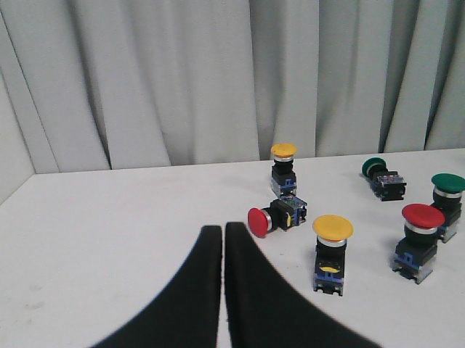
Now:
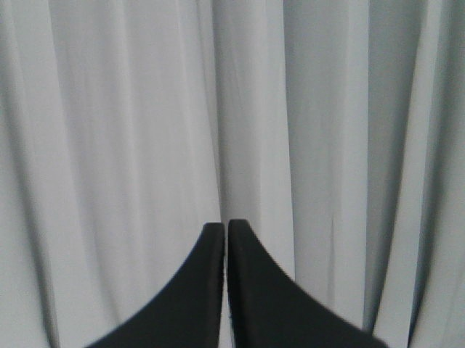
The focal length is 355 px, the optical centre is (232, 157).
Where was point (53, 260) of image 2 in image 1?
[94, 21]
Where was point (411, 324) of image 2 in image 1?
[435, 108]
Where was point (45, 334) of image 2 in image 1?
[92, 106]
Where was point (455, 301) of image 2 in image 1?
out of view
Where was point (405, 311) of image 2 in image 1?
[430, 88]
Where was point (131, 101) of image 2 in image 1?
out of view
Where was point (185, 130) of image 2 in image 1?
out of view
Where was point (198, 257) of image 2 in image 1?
on the gripper
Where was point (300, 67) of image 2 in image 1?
out of view
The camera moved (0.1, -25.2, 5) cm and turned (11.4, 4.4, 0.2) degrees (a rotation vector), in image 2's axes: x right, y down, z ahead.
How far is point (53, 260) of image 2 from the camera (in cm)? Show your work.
Match in image 1: (94, 21)
Lens distortion: small
Corrected for the turn = (94, 21) rotated by (-11.4, -4.4, -0.2) degrees = (70, 95)
Shift in y = 95 − 260 = -165 px
Pixels from centre = 95 − 157 = -62 px
Depth = (focal length × move down − pixels from centre × move ahead) / shift = (355 × (-25.2) − (-62) × 5) / (-165) = (-8946 − (-310)) / (-165) = -8636 / (-165) = 52.3 cm
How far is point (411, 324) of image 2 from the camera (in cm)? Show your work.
Match in image 1: (435, 108)
Lens distortion: small
Corrected for the turn = (435, 108) rotated by (-11.4, -4.4, -0.2) degrees = (399, 179)
Shift in y = 179 − 324 = -145 px
Pixels from centre = 179 − 157 = 22 px
Depth = (focal length × move down − pixels from centre × move ahead) / shift = (355 × (-25.2) − 22 × 5) / (-145) = (-8946 − 110) / (-145) = -9056 / (-145) = 62.5 cm
